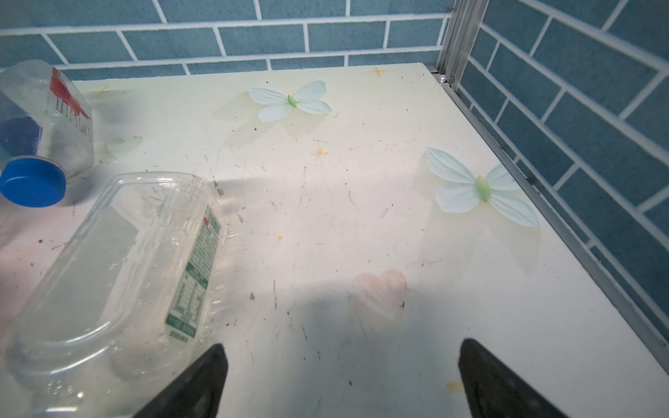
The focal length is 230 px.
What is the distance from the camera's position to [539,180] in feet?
0.957

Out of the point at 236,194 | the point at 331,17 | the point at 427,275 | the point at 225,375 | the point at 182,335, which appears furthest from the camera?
the point at 331,17

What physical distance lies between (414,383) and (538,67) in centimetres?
35.1

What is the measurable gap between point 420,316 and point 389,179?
120mm

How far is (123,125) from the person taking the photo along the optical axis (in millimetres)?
269

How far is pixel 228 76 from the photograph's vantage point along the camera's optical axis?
343 mm

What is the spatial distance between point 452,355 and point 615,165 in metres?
0.235

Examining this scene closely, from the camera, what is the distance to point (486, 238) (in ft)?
0.630

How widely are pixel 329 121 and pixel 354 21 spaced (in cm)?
18.8

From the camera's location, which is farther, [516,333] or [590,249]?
[590,249]

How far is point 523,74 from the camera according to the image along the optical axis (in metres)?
0.298

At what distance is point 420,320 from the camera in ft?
0.504

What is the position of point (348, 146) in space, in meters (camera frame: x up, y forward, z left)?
(0.074, 0.256, -0.009)

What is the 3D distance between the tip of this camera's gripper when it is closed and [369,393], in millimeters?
57

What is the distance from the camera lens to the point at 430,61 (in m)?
0.417

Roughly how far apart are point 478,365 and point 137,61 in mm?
514

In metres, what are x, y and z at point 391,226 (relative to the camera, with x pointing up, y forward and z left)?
(-0.006, 0.196, -0.043)

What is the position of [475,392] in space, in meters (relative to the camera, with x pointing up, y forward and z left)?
(-0.056, 0.082, -0.047)

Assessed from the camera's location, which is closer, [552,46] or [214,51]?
[552,46]

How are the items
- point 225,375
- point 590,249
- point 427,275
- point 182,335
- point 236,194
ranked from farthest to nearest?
1. point 590,249
2. point 236,194
3. point 427,275
4. point 182,335
5. point 225,375

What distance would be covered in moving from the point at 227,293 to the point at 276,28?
0.362 m

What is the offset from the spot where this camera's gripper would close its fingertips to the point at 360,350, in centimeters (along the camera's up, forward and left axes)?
(-2.4, 4.8, -1.3)

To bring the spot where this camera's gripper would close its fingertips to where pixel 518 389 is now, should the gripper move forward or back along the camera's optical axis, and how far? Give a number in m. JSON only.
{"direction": "back", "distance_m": 0.027}

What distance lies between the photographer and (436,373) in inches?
5.40

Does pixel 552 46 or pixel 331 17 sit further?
pixel 331 17

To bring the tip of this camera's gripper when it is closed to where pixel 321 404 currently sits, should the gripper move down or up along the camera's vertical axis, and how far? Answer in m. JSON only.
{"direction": "down", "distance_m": 0.044}

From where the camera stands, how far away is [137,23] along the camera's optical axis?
1.046 ft
